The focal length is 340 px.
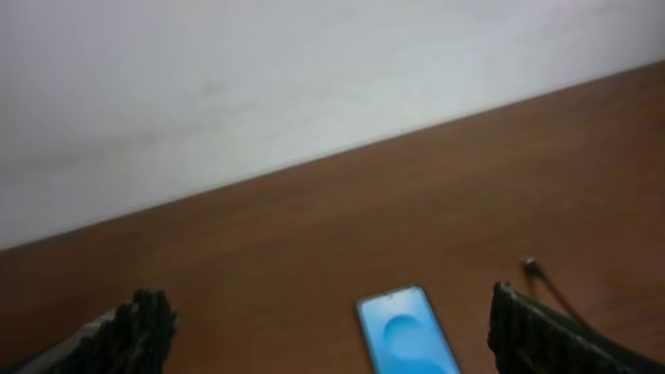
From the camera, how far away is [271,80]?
49.9 centimetres

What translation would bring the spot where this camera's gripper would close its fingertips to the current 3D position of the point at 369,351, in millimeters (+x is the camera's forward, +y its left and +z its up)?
(253, -38, -136)

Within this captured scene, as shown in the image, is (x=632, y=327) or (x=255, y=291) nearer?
(x=632, y=327)

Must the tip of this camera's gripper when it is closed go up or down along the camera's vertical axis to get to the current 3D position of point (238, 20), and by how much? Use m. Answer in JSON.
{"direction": "up", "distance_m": 0.254}

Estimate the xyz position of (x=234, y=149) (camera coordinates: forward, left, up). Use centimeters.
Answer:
(55.5, 16.3, 6.3)

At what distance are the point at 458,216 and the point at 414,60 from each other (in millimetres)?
256

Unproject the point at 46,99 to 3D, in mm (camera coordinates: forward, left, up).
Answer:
(445, 383, 118)

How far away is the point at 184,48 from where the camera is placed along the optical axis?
1.464 feet

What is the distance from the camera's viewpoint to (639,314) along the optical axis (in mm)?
331

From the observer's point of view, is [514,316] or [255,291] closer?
[514,316]

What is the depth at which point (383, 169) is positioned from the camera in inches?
21.80

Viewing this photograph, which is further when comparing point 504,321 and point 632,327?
point 632,327

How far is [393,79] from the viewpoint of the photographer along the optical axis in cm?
54.5

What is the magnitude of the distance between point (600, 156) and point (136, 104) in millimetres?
680

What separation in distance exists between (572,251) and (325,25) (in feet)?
1.397

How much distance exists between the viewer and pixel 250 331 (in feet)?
1.266

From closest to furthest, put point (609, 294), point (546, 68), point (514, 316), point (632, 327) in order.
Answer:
point (514, 316) < point (632, 327) < point (609, 294) < point (546, 68)

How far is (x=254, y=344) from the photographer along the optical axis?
0.375 meters

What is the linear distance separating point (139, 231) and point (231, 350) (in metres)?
0.285

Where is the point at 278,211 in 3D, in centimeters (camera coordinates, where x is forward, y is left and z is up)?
(52.4, 8.4, -3.7)

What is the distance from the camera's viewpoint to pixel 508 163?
517 mm

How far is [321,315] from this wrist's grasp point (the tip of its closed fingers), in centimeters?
31.2

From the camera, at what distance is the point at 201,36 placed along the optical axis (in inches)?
17.40

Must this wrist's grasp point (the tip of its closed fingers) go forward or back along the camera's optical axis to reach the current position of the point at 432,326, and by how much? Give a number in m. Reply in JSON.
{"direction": "forward", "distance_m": 0.253}

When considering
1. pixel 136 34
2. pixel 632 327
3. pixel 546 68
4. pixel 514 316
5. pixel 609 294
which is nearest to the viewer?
pixel 514 316

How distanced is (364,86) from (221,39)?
222mm

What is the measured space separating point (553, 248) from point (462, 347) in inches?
6.69
